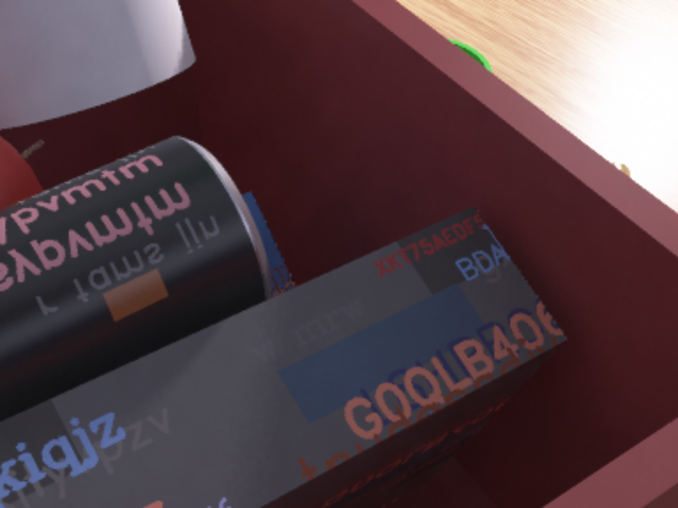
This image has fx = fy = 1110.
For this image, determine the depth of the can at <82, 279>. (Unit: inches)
13.7 inches

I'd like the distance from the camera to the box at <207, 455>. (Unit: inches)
13.4 inches

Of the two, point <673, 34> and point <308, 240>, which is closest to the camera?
point <308, 240>

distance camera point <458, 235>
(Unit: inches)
15.8 inches

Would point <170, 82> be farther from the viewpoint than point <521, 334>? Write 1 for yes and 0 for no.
1

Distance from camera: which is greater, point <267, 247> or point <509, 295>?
point <267, 247>

